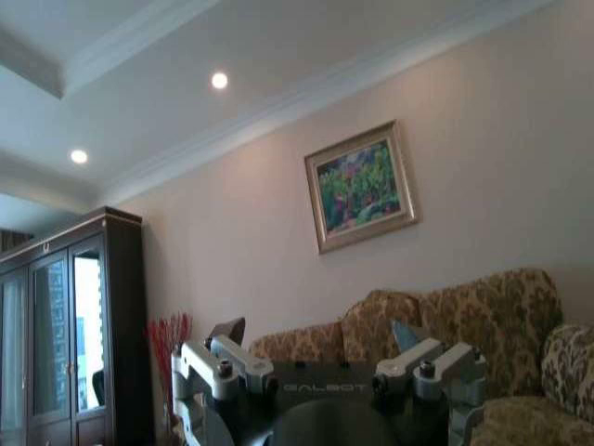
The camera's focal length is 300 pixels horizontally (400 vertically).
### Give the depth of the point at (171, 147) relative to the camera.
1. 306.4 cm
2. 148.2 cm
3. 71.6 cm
1.

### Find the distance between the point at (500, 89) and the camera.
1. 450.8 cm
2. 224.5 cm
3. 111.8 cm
2.

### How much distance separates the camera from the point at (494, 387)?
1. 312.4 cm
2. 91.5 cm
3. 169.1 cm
3.

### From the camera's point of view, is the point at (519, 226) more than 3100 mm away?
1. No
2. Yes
1.

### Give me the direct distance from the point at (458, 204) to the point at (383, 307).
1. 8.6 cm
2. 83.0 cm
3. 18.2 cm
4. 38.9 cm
2.

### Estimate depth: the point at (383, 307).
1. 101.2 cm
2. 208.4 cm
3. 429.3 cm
2.

